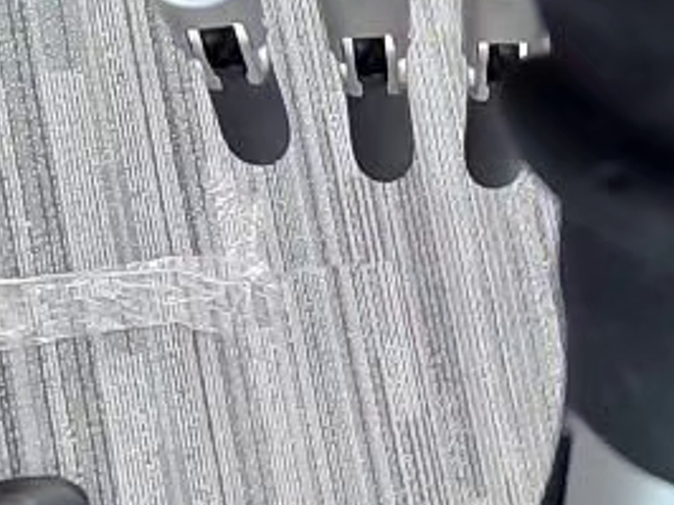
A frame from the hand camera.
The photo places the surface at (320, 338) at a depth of 61.3 cm.
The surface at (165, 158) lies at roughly 61.0 cm from the camera.
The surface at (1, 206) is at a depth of 57.5 cm.
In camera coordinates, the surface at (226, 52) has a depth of 15.4 cm.
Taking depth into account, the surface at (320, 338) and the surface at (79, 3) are 30.1 cm apart.
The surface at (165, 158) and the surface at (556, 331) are 36.0 cm apart.
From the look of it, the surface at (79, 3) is 61.8 cm from the camera.
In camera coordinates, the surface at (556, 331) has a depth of 68.0 cm.
